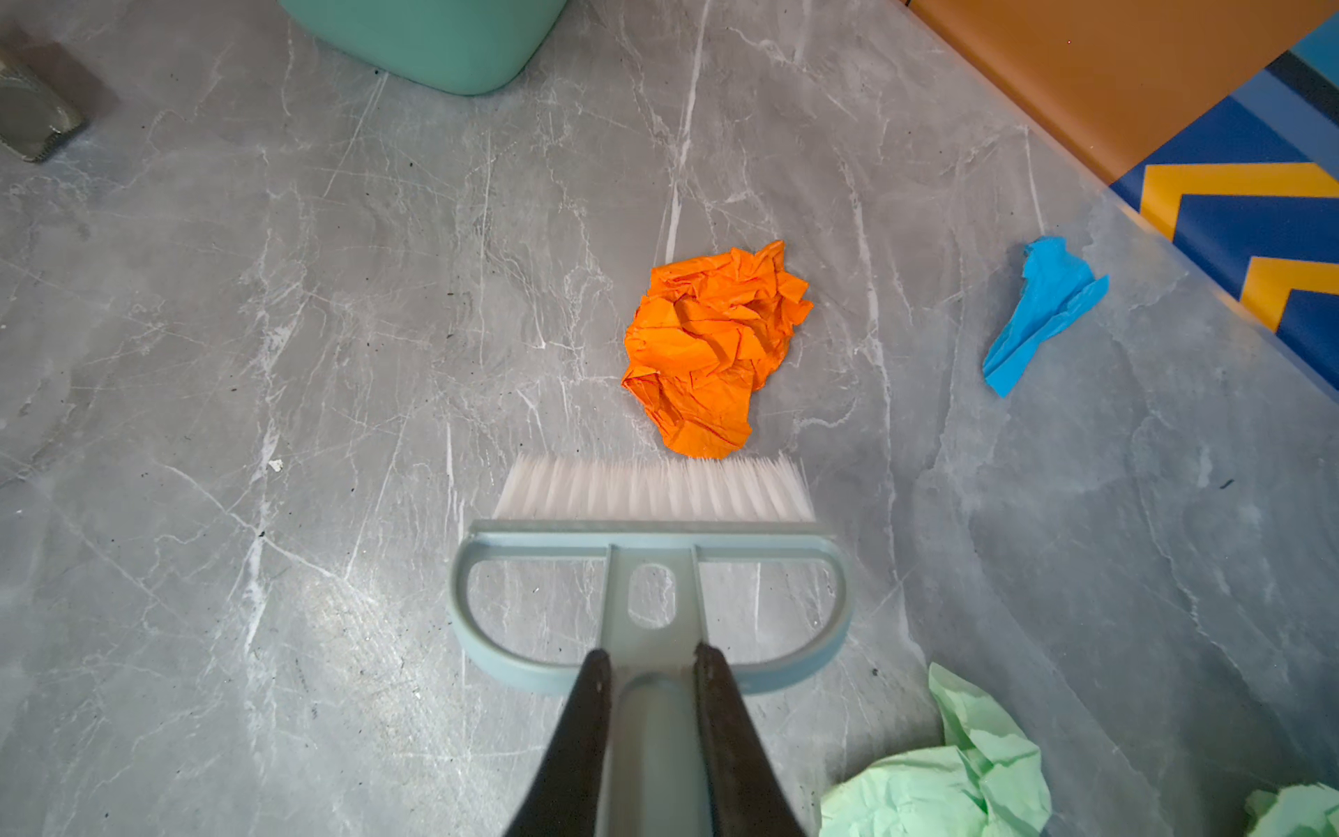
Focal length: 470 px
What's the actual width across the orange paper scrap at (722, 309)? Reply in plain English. 8.4 centimetres, roughly.
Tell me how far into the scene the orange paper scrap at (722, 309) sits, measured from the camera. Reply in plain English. 26.3 centimetres, roughly.
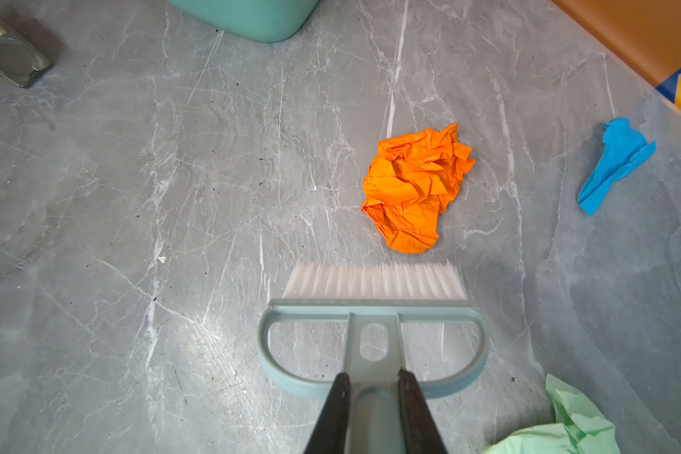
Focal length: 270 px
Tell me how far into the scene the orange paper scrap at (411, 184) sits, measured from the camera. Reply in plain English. 25.2 centimetres, roughly.
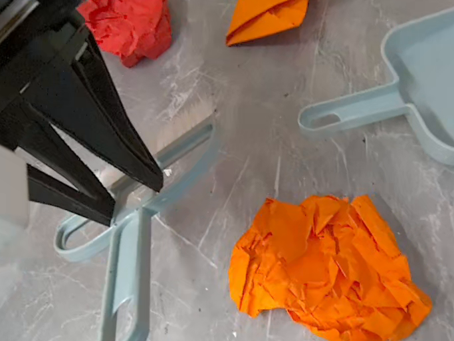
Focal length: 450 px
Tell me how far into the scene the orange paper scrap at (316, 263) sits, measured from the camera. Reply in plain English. 27.8 centimetres, roughly.
